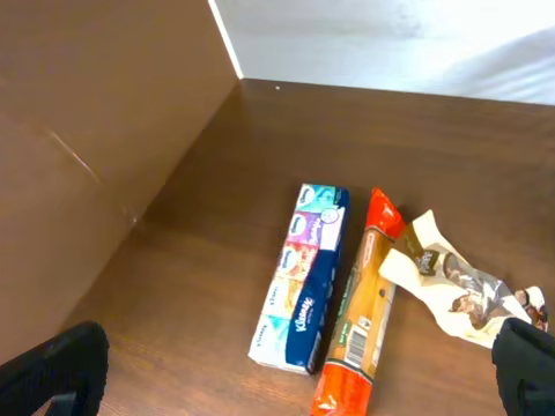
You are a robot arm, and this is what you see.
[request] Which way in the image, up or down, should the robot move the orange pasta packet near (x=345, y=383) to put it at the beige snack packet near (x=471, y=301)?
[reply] up
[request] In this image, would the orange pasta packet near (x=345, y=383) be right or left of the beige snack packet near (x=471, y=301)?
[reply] left
